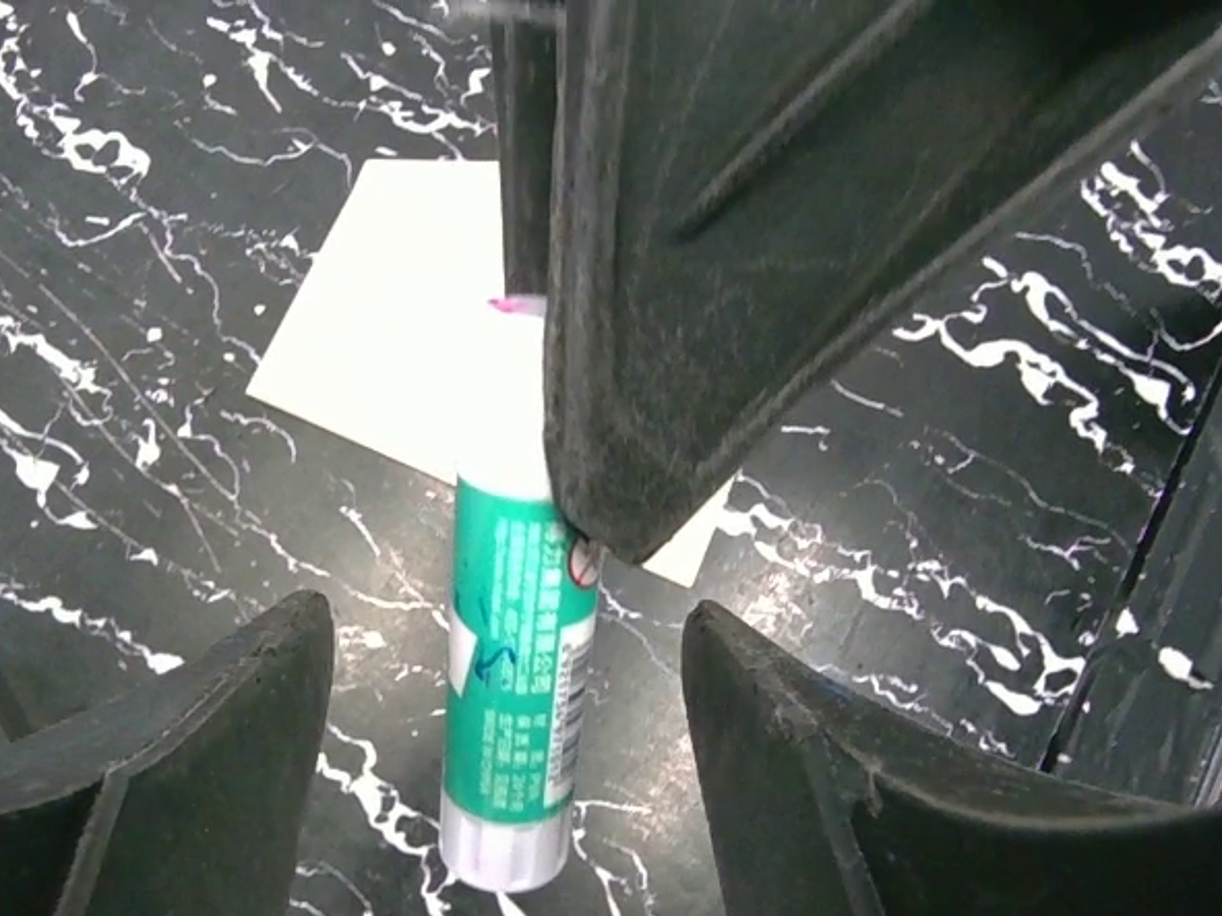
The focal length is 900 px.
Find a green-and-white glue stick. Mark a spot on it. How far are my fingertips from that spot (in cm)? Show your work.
Where the fingertips would meet: pixel (502, 611), depth ≈ 14.9 cm
Green-and-white glue stick: pixel (524, 604), depth ≈ 10.9 cm
Forward = object depth − fingertip depth = 10.9 − 14.9 = -4.0 cm
Right of the fingertips ≈ 0.3 cm
Down from the fingertips ≈ -0.6 cm
Straight-line distance = √(forward² + right² + down²) = √((-4.0)² + 0.3² + (-0.6)²) = 4.1 cm
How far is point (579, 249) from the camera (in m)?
0.088
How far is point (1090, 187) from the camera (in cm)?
47.1
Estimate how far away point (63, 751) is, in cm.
8.2
